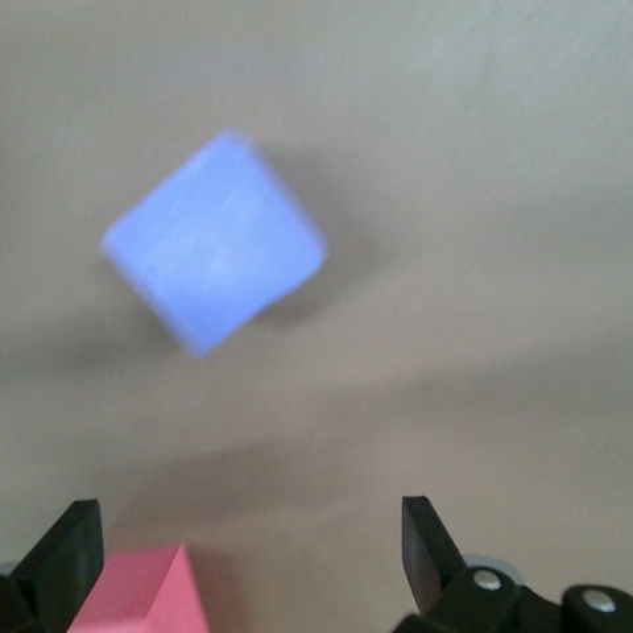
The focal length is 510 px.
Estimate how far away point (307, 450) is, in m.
0.268
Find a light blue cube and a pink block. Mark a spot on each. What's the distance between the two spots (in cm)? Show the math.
Light blue cube: pixel (222, 240), depth ~ 18.3 cm
Pink block: pixel (145, 590), depth ~ 25.3 cm
Difference across the image ~ 17.0 cm
Depth difference = 25.3 - 18.3 = 7.0 cm
Total distance = sqrt(difference across the image**2 + depth difference**2) = sqrt(17.0**2 + 7.0**2) = 18.4 cm
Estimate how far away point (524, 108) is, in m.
0.219
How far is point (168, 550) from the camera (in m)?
0.287
